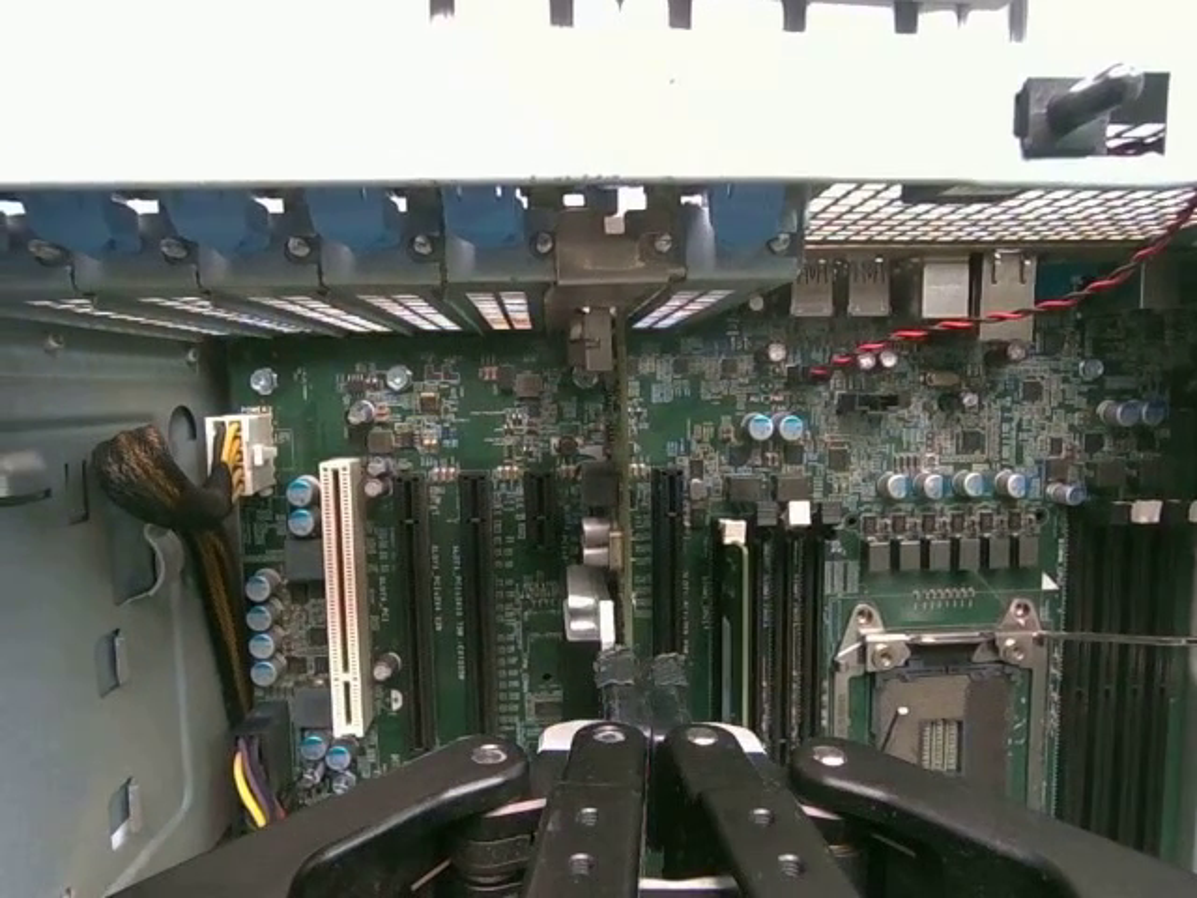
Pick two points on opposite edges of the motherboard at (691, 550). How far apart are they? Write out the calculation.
True size ≈ 30.7 cm
Edges: (244, 543), (1157, 559)
Apparent size = √((1157 - 244)² + (559 - 543)²) = 913 px
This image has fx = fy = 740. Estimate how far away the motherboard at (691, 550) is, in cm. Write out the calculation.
Depth = focal length × true size / apparent size = 740 × 30.7 / 913 = 24.9 cm
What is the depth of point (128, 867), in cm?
18.2
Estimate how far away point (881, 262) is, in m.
0.223
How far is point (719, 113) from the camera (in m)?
0.085
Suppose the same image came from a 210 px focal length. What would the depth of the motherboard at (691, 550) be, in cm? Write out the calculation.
Depth = focal length × true size / apparent size = 210 × 30.7 / 913 = 7.1 cm
